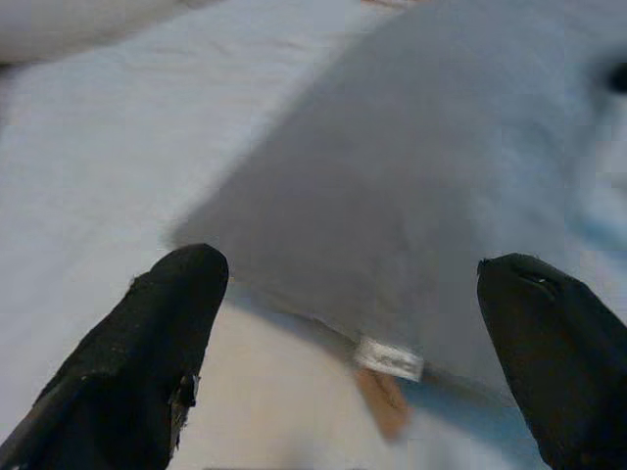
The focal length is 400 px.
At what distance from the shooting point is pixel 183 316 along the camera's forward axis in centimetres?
7.4

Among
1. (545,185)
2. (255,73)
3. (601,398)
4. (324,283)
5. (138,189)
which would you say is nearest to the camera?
(601,398)

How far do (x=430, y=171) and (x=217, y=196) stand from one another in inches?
5.92

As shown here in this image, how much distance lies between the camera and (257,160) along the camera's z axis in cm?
27.1

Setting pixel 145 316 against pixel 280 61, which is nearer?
pixel 145 316

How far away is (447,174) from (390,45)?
13.5 centimetres

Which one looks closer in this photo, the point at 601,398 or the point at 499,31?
the point at 601,398

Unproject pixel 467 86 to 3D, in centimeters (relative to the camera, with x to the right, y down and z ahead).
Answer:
(8.5, -8.3, 22.1)

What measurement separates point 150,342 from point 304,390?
236 mm

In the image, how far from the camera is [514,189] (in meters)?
0.181

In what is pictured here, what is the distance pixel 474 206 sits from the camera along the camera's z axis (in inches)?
7.12

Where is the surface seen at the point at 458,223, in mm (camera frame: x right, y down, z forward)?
(65, -6, 181)

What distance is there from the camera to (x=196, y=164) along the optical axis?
0.486 m

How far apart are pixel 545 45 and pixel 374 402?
25.5 centimetres

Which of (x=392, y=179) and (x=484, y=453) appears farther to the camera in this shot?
(x=484, y=453)

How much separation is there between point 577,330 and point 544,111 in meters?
0.183

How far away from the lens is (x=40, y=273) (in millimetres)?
394

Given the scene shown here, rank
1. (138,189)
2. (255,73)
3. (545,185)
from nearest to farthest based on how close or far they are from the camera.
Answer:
(545,185) → (138,189) → (255,73)

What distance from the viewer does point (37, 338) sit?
33.9cm

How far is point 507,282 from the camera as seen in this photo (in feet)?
0.286

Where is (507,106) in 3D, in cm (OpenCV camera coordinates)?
(10.1, -6.8, 20.9)

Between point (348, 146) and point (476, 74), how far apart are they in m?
0.084

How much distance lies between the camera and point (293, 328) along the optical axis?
1.021 ft
